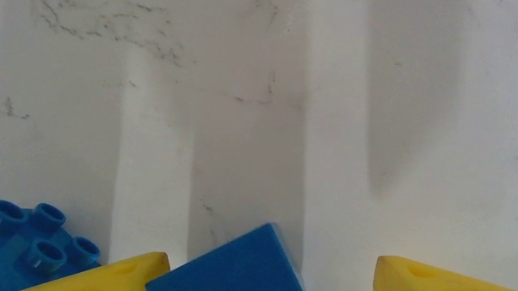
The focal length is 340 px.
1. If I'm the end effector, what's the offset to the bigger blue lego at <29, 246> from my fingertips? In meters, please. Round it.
left: 0.06; up: 0.01; back: 0.01
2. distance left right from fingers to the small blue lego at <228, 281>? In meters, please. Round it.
left: 0.01
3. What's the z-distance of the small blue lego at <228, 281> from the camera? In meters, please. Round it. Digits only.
0.07
